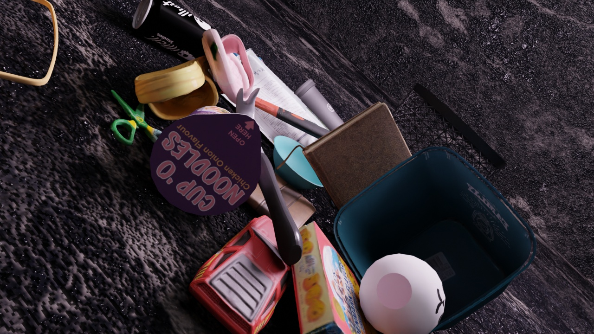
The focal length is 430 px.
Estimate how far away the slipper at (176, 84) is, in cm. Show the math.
Opposite edges: (139, 102), (213, 80)
Actual size across the view ≈ 10.8 cm
Size in the image = √((213 − 139)² + (102 − 80)²) = 77 px
Distance = focal length × actual size ÷ size in the image = 430 × 10.8 ÷ 77 = 60.3 cm
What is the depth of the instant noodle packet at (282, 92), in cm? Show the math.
Opposite edges: (250, 48), (326, 128)
Actual size across the view ≈ 22.1 cm
Size in the image = √((326 − 250)² + (128 − 48)²) = 110 px
Distance = focal length × actual size ÷ size in the image = 430 × 22.1 ÷ 110 = 86.4 cm
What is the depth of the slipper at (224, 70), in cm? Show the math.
Opposite edges: (210, 28), (235, 102)
Actual size across the view ≈ 12.0 cm
Size in the image = √((235 − 210)² + (102 − 28)²) = 78 px
Distance = focal length × actual size ÷ size in the image = 430 × 12.0 ÷ 78 = 66.2 cm
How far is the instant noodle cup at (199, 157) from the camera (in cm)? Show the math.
Opposite edges: (149, 164), (260, 164)
Actual size across the view ≈ 13.7 cm
Size in the image = 260 − 149 = 111 px
Distance = focal length × actual size ÷ size in the image = 430 × 13.7 ÷ 111 = 53.1 cm
